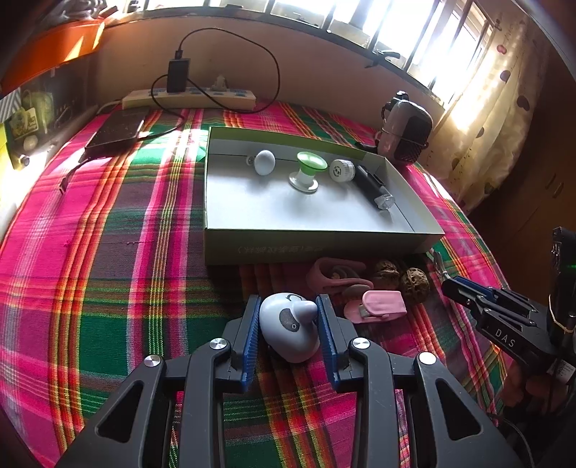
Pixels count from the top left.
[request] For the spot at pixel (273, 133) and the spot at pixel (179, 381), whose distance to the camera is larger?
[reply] It would be the spot at pixel (273, 133).
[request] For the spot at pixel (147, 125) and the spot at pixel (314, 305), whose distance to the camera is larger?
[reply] It would be the spot at pixel (147, 125).
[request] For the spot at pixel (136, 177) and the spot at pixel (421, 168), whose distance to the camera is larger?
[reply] It would be the spot at pixel (421, 168).
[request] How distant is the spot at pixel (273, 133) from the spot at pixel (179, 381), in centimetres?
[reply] Estimated: 23.5 centimeters.
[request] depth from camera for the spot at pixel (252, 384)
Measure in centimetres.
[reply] That's 10.4 centimeters.
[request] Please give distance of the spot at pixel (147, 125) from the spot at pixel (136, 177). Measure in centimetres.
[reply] They're about 14.3 centimeters apart.
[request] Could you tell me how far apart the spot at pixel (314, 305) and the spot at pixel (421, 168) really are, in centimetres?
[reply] I get 53.2 centimeters.
